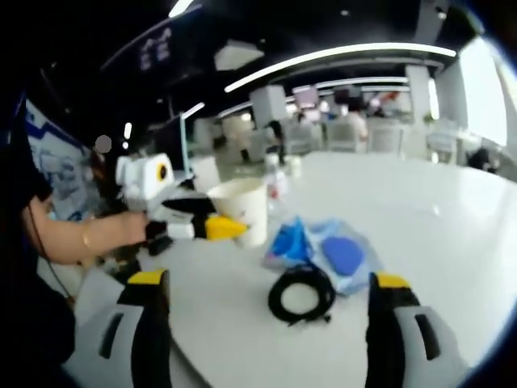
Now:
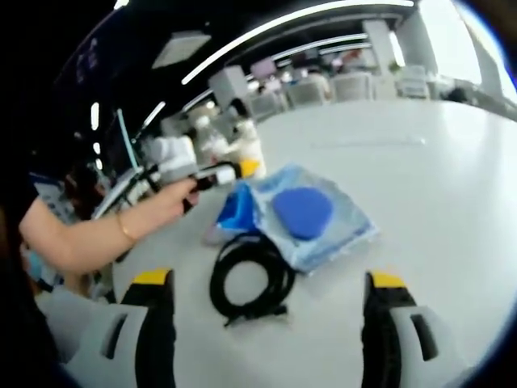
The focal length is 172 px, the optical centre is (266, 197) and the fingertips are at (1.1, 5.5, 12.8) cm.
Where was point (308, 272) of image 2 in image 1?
[347, 296]
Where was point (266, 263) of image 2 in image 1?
[317, 287]
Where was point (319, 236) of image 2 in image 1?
[353, 274]
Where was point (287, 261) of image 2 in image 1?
[334, 287]
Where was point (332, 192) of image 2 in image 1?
[364, 246]
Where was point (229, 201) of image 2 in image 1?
[282, 233]
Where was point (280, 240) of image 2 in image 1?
[328, 272]
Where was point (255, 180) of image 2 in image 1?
[307, 222]
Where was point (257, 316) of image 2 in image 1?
[307, 322]
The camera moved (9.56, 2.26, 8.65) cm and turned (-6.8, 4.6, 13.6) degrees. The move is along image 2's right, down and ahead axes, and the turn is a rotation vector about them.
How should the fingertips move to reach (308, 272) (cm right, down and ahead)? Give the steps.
Match in image 1: (347, 296)
Lens distortion: too large to triangulate
Depth ≈ 13.7 cm
Right of the camera ≈ 3.8 cm
Down from the camera ≈ 6.5 cm
From the fingertips = (right, down, depth) - fingertips = (3.8, 6.5, 13.7) - (1.1, 5.5, 12.8) = (2.7, 1.0, 0.9) cm
If I closed now, would that point be between the fingertips? maybe
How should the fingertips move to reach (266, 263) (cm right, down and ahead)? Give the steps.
Match in image 1: (317, 287)
Lens distortion: too large to triangulate
Depth ≈ 19.3 cm
Right of the camera ≈ 0.1 cm
Down from the camera ≈ 7.9 cm
From the fingertips = (right, down, depth) - fingertips = (0.1, 7.9, 19.3) - (1.1, 5.5, 12.8) = (-1.0, 2.4, 6.5) cm
If I closed now, would that point be between the fingertips? no
